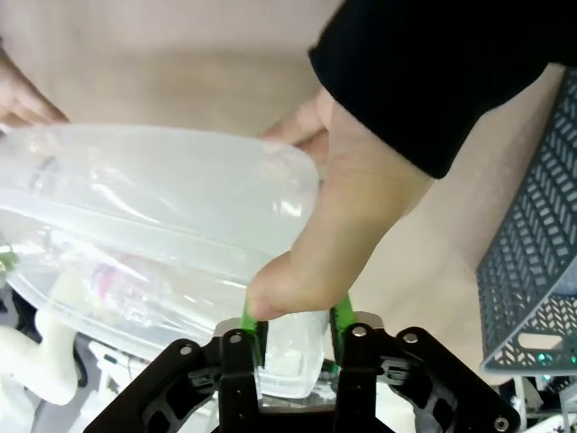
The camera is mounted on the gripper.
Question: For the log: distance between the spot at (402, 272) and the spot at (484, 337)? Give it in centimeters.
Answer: about 12.6 centimeters

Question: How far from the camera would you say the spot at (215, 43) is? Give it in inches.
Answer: about 9.5 inches

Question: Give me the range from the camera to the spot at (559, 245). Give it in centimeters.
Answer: about 19.2 centimeters

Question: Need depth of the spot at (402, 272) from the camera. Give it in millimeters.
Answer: about 369 millimeters

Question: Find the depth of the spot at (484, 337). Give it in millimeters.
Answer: about 279 millimeters

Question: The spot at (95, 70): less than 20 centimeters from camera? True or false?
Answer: false

